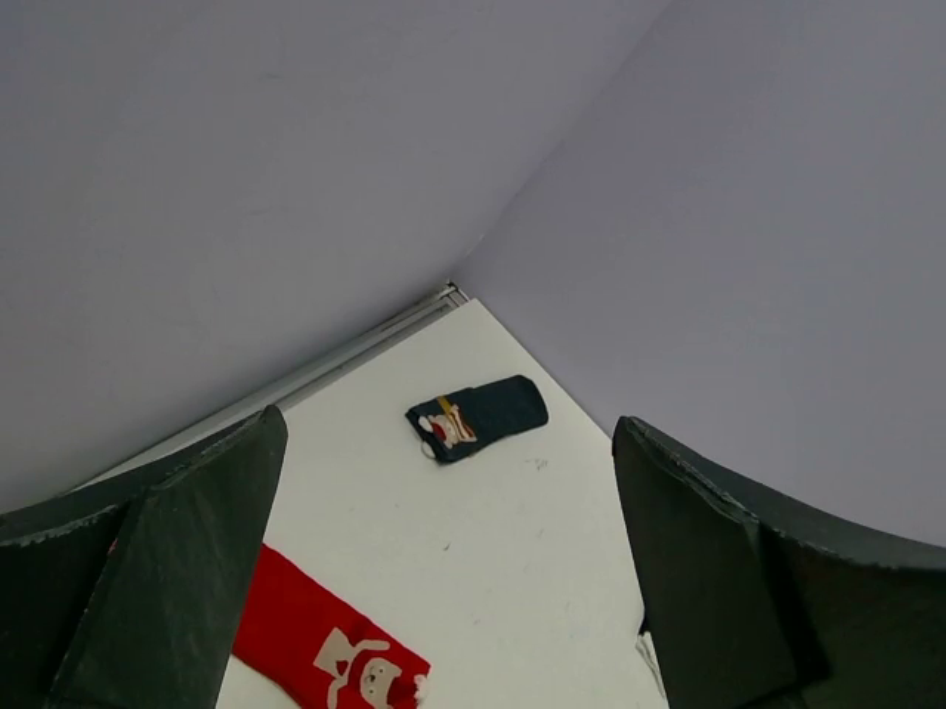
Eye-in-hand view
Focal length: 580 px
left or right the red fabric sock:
Left
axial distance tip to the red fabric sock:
0.040 metres
